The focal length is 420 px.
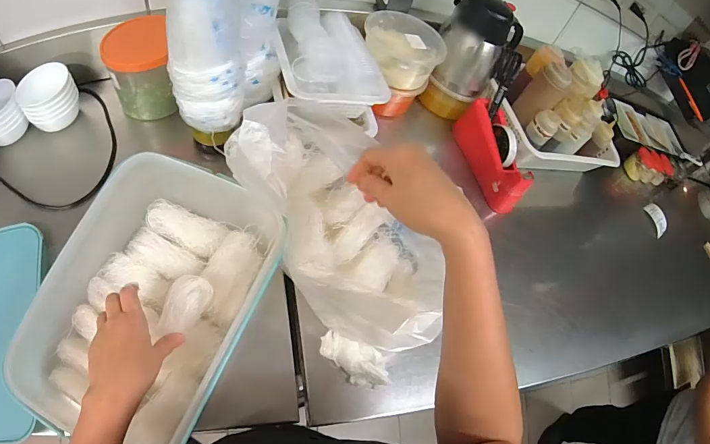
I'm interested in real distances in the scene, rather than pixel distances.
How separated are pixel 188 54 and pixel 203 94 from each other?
0.07m

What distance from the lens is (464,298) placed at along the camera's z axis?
334 millimetres

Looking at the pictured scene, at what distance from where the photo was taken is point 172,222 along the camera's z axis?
1.814ft

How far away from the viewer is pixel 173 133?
719 millimetres

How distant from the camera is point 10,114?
20.90 inches

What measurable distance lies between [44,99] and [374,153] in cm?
57.3

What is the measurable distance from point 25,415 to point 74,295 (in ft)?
0.59

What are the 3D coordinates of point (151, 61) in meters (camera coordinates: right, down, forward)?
(-0.294, -0.267, 0.563)

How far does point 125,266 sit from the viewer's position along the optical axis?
0.50 meters

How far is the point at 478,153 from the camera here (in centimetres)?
77.3

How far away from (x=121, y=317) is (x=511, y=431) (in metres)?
0.39

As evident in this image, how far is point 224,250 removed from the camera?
0.53m

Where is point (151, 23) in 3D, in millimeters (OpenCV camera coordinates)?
(-307, -352, 585)

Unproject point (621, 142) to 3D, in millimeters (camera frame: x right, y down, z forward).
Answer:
(733, -247, 940)

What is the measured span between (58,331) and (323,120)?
442 millimetres

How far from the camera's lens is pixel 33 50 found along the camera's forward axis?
577mm

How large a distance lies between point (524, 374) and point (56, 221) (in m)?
0.86

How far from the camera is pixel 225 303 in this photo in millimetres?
502
